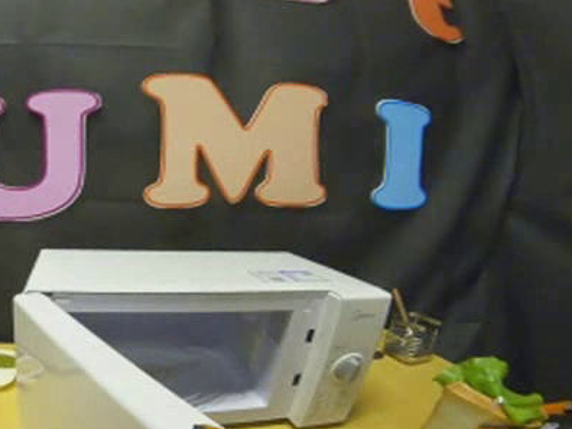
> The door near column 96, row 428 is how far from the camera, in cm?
From where the picture was taken, the door near column 96, row 428 is about 26.1 centimeters away.
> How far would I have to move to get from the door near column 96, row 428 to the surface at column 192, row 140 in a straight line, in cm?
The distance from the door near column 96, row 428 to the surface at column 192, row 140 is 60.5 centimeters.
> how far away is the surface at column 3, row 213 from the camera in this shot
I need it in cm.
The camera sees the surface at column 3, row 213 at a depth of 65.8 centimeters.
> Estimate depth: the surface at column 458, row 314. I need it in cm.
From where the picture was taken, the surface at column 458, row 314 is about 108.5 centimeters away.
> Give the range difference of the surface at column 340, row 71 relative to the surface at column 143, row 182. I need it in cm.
The range offset of the surface at column 340, row 71 beyond the surface at column 143, row 182 is 14.3 centimeters.
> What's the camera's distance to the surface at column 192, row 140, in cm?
Relative to the camera, the surface at column 192, row 140 sits at a depth of 77.9 centimeters.
